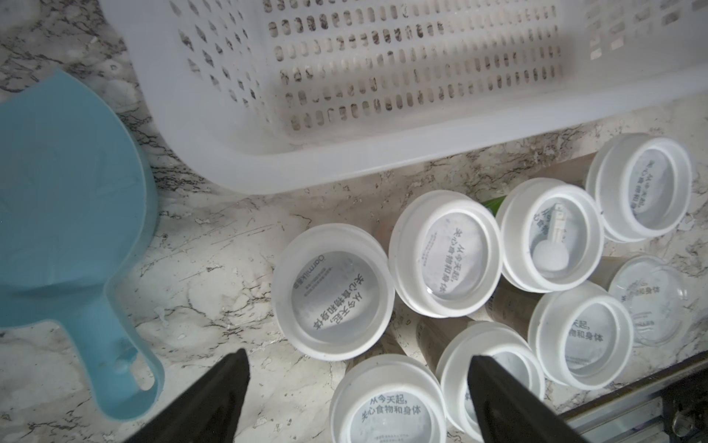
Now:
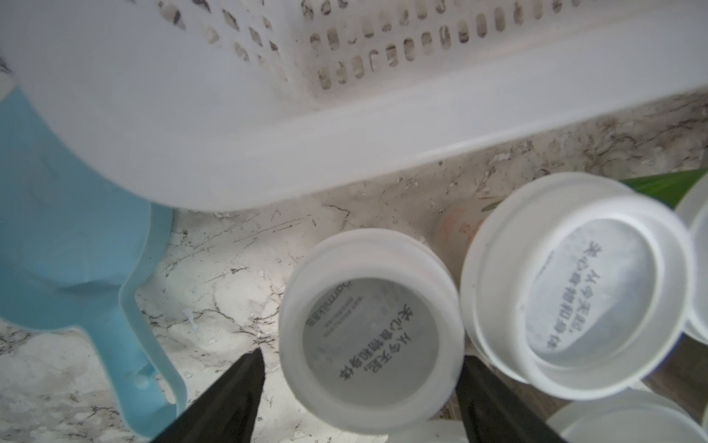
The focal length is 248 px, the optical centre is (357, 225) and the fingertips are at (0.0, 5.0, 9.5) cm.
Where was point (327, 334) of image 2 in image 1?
[307, 294]
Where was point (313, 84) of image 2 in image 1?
[286, 126]
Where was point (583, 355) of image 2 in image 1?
[460, 293]
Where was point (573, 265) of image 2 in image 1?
[449, 242]
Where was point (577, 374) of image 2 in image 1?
[456, 303]
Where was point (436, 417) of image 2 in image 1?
[376, 352]
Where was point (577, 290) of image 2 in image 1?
[453, 257]
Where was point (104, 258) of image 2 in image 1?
[78, 259]
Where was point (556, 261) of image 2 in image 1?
[439, 239]
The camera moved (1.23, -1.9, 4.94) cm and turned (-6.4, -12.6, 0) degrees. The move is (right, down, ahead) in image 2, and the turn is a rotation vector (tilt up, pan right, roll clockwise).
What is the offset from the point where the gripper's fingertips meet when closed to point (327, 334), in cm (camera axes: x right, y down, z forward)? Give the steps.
In image 1: (307, 294)
Lens distortion: small
Without the rotation = (307, 294) rotated by (6.4, 12.6, 0) degrees = (363, 264)
Shift in y = 264 - 334 = -70 px
Pixels from centre = 264 - 225 = 39 px
Depth = (focal length * move down - pixels from centre * move ahead) / shift = (248 * (-1.9) - 39 * 4.94) / (-70) = (-471.2 - 192.66) / (-70) = -663.86 / (-70) = 9.5 cm
Right of the camera: about -1.2 cm
Down from the camera: about 3.9 cm
From the fingertips = (right, down, depth) - fingertips = (-1.2, 3.9, 9.5) - (0.0, 5.0, 9.5) = (-1.2, -1.1, 0.0) cm
Between the fingers? maybe
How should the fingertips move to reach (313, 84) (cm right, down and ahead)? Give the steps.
In image 1: (286, 126)
Lens distortion: small
Without the rotation = (286, 126) rotated by (6.4, 12.6, 0) degrees = (340, 97)
Shift in x = 340 - 313 = 27 px
Pixels from centre = 340 - 357 = -17 px
Depth = (focal length * move right - pixels from centre * move ahead) / shift = (248 * 1.23 - (-17) * 4.94) / 27 = (305.04 - (-83.98)) / 27 = 389.02 / 27 = 14.4 cm
Right of the camera: about -2.6 cm
Down from the camera: about -7.7 cm
From the fingertips = (right, down, depth) - fingertips = (-2.6, -7.7, 14.4) - (0.0, 5.0, 9.5) = (-2.6, -12.7, 4.9) cm
Between the fingers? no
